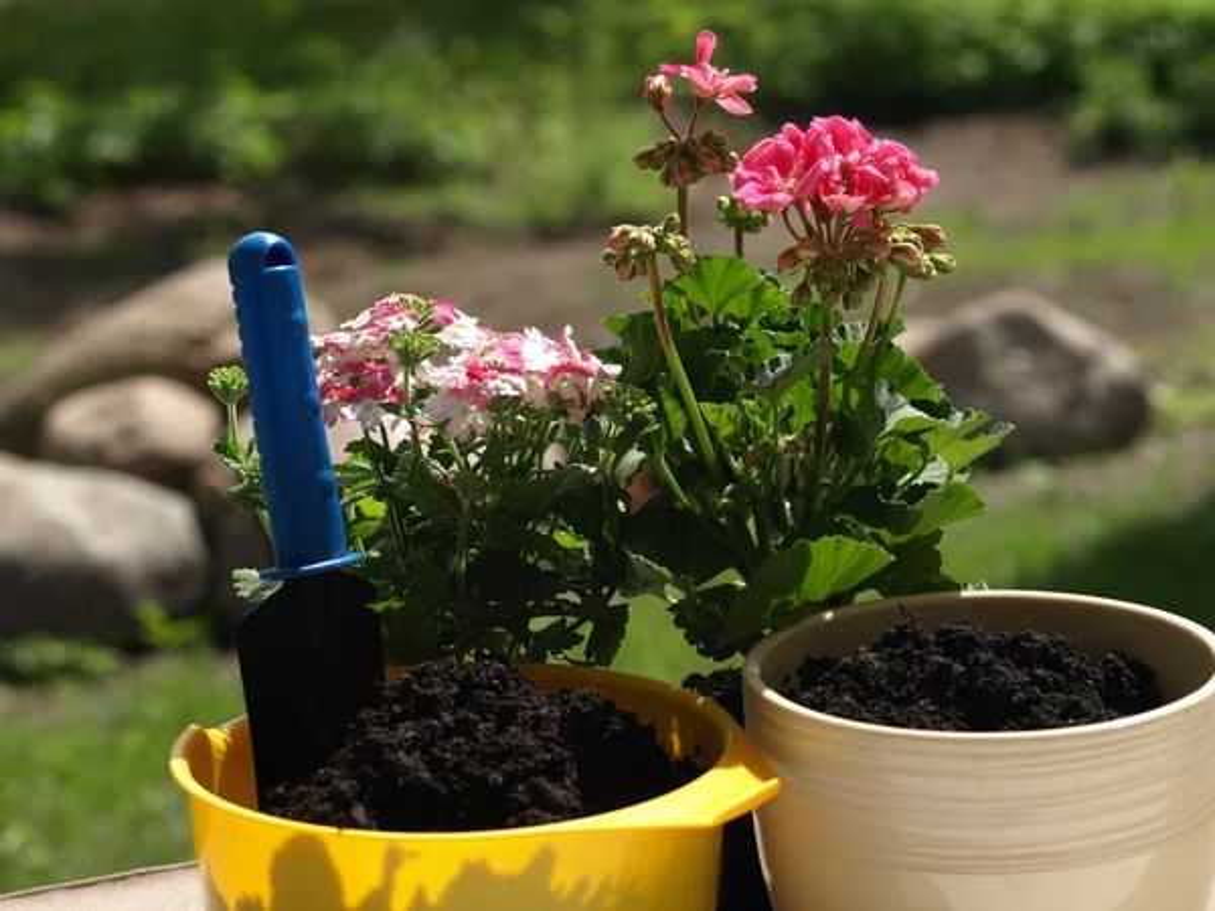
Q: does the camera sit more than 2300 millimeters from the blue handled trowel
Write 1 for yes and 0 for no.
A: 0
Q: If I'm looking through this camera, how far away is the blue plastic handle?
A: 1054 millimeters
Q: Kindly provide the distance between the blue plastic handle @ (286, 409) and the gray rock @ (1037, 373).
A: 2674 millimeters
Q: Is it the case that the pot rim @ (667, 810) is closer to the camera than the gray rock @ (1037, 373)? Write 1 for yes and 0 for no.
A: 1
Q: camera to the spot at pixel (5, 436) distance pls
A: 3676 millimeters
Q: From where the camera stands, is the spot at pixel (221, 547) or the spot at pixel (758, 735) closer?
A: The spot at pixel (758, 735)
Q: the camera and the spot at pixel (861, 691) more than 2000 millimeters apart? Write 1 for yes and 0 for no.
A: 0
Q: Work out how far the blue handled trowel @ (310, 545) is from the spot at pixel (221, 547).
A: 2235 millimeters
